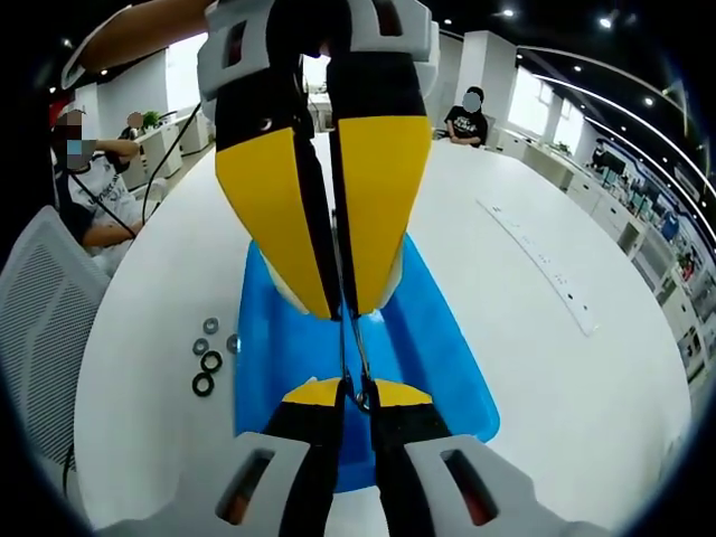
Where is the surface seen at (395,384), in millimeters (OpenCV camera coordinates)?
(15, 49, 96)

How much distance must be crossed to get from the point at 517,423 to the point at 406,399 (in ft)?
0.418

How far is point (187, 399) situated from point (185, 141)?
437.4 centimetres

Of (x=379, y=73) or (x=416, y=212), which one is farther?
(x=416, y=212)

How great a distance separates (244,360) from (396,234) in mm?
103

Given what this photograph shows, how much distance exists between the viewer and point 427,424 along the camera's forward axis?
67mm

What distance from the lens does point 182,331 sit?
0.156 meters

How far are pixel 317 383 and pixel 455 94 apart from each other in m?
4.573

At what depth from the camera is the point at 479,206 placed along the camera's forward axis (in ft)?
1.173

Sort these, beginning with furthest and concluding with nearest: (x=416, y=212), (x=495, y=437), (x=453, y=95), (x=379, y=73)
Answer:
(x=453, y=95) > (x=416, y=212) > (x=495, y=437) > (x=379, y=73)

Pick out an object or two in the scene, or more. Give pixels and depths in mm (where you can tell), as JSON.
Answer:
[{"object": "container", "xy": [442, 358], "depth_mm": 132}, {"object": "tweezers", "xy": [361, 349]}, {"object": "washers", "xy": [209, 356], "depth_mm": 147}]

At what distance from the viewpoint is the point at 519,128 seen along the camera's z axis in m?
3.077

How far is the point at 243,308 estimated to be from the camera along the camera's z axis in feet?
0.403

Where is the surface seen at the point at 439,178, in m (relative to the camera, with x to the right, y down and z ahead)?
(0.155, -0.189, 0.423)

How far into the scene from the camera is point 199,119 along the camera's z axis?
8.385ft

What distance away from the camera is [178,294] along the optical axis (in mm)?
181

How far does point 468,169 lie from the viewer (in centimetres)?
50.2

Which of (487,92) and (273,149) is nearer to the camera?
(273,149)
